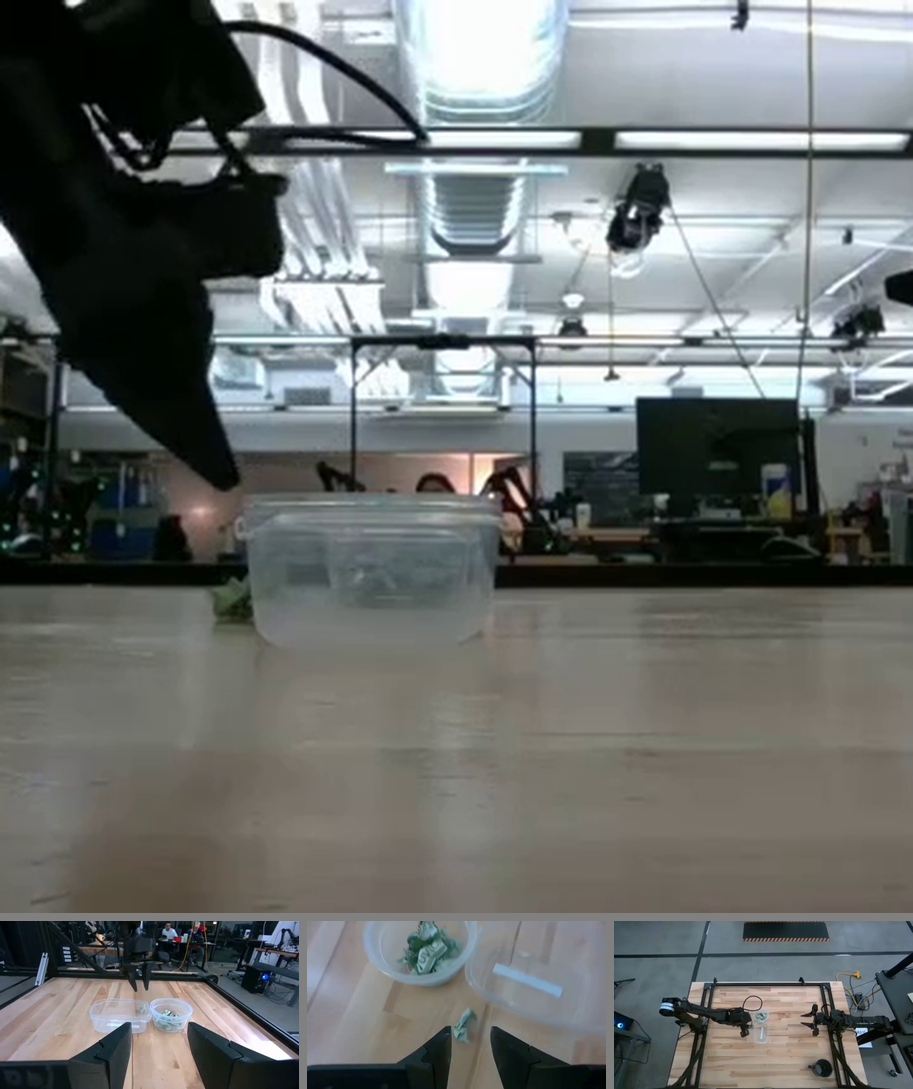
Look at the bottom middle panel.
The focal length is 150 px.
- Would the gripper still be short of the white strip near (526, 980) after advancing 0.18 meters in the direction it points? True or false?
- False.
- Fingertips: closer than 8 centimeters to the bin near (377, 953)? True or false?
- False.
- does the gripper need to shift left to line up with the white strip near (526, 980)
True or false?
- False.
